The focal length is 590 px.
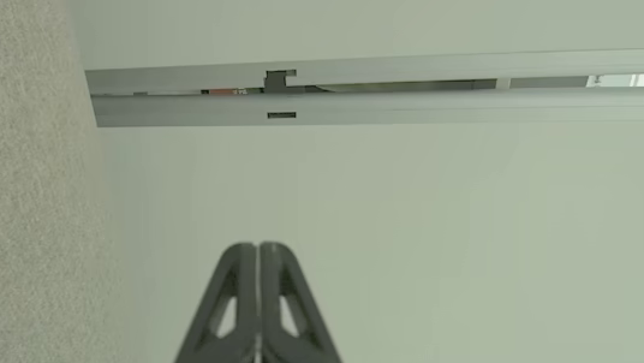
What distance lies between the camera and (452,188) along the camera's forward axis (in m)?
0.740

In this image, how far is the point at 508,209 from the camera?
75.5 cm

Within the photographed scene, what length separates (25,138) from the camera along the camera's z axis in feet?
0.868

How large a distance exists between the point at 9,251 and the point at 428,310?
0.663 m

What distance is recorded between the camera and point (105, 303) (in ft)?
1.184

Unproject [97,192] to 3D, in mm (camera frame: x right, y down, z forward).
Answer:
(-144, 7, 363)

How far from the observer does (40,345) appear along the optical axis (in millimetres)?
264

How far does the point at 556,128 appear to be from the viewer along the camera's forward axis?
0.716 meters

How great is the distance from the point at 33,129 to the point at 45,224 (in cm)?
4.7

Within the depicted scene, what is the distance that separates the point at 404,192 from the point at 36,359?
53.9cm

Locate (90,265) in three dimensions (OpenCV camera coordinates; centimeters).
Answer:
(-13.9, 5.0, 33.8)

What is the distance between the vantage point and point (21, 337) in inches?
9.77

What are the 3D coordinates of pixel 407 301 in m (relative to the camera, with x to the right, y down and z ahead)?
(0.117, 0.164, 0.814)

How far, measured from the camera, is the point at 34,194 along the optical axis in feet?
0.880

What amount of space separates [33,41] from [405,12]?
0.454m

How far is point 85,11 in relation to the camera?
2.096ft
